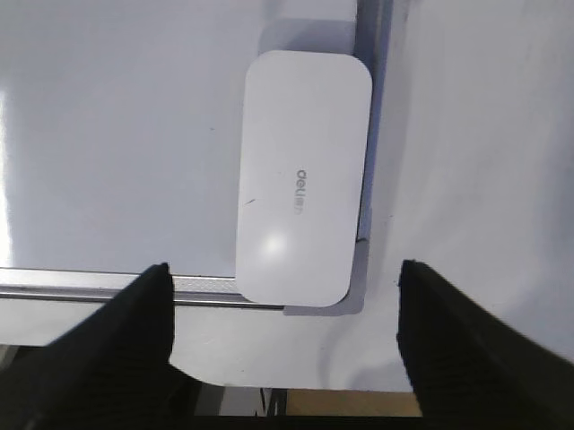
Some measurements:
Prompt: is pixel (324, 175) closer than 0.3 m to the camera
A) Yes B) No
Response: A

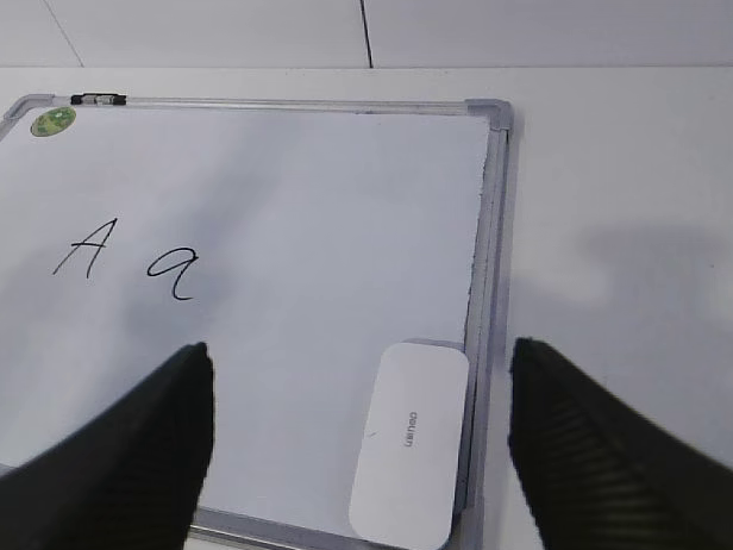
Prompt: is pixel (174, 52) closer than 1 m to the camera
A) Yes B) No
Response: A

